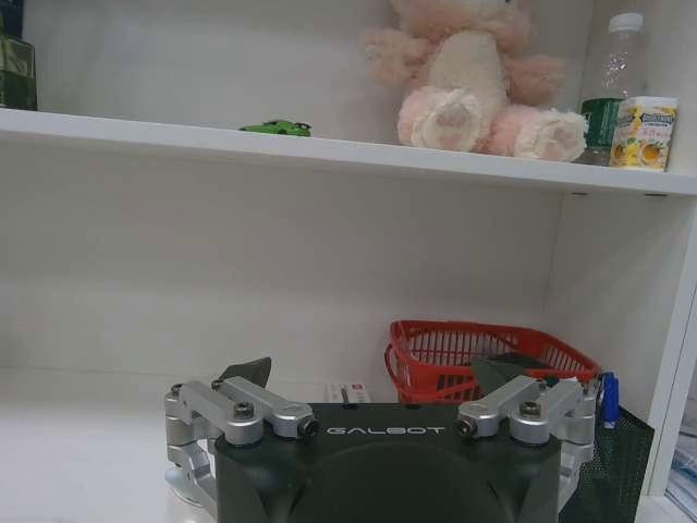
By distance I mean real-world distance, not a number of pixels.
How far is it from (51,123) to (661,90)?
2.023 feet

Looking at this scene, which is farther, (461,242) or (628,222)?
(461,242)

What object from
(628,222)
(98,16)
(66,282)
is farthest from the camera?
(66,282)

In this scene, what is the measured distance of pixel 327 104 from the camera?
0.604 meters

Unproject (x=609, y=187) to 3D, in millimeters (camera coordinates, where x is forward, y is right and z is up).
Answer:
(426, 259, 79)

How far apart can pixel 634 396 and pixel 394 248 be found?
348 mm

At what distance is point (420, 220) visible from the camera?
25.22 inches

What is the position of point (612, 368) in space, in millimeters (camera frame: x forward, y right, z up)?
(515, 318, -123)

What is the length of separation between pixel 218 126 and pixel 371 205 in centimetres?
24.3

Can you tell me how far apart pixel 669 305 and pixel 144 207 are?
65.9cm

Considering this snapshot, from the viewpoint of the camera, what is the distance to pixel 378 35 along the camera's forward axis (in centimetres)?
49.5

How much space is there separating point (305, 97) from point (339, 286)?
275 mm

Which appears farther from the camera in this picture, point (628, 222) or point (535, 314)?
point (535, 314)

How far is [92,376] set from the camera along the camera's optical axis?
0.636 m

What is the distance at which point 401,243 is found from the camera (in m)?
0.645

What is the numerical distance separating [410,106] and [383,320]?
1.089 feet

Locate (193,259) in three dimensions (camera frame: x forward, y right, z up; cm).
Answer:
(62.9, -22.9, 1.1)

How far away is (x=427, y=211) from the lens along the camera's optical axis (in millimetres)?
639

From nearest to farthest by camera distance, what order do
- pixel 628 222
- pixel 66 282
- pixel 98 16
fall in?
pixel 628 222, pixel 98 16, pixel 66 282

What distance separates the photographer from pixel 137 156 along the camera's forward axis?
0.598 meters

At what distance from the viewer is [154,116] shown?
0.592 m

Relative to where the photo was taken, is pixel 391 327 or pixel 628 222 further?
pixel 391 327

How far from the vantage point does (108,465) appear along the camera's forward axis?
449 millimetres
